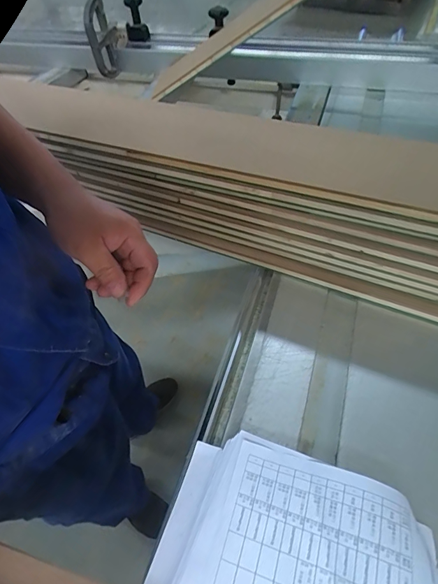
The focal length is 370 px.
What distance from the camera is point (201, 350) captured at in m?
1.415

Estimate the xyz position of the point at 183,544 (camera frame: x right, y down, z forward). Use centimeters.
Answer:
(-3.4, 24.2, 34.9)

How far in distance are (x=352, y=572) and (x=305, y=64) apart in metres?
0.928

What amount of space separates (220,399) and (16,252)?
28.0cm

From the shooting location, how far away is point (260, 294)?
54.6 cm

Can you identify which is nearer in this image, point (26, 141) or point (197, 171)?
point (26, 141)

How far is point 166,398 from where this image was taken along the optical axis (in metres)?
1.317

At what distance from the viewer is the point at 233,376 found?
46.8 centimetres

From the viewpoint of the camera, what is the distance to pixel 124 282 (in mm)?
370

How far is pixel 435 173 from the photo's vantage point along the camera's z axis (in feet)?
1.589

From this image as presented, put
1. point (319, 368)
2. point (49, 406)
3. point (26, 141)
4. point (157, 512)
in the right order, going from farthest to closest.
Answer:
point (157, 512) > point (319, 368) > point (49, 406) > point (26, 141)

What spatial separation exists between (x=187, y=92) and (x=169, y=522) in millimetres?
1016

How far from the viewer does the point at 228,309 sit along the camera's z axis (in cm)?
151.8

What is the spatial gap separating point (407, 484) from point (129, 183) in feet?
1.720

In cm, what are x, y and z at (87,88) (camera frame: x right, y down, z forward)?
(-39.6, -61.2, 109.4)

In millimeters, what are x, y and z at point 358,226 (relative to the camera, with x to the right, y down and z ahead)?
(165, -77, 439)

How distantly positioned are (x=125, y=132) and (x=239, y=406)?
935 millimetres

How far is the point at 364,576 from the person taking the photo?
29.1 centimetres

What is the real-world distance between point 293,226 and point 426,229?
0.494ft

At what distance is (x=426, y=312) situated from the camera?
476 millimetres

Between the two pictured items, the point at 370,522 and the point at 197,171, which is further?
the point at 197,171

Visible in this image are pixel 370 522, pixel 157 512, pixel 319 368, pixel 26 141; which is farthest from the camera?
pixel 157 512

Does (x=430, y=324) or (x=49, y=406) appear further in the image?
(x=430, y=324)
